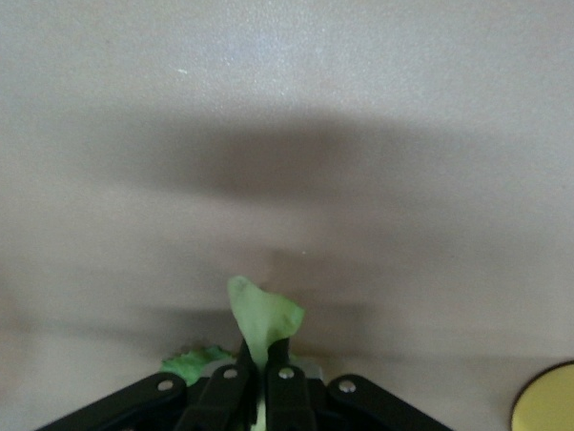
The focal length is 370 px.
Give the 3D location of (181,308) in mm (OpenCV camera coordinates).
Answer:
(-48, 42, 169)

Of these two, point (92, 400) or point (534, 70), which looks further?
point (92, 400)

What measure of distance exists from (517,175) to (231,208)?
0.116m

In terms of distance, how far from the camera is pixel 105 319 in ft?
0.567

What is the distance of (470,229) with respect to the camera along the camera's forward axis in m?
0.151

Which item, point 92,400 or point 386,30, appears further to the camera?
point 92,400

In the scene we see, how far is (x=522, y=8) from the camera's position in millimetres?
128

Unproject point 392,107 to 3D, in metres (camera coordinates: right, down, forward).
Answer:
(0.040, -0.042, 0.140)

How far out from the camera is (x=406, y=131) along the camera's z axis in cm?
14.2

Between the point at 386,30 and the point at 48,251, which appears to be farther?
the point at 48,251

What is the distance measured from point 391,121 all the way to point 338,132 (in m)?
0.021

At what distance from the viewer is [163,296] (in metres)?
0.168

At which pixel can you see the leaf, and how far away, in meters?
[263,321], 0.144 meters

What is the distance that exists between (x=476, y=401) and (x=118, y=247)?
7.16 inches

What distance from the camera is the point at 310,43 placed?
0.135 metres

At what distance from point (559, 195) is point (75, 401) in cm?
24.3

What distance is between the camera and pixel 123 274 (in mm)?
166

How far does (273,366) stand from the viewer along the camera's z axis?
4.93 inches
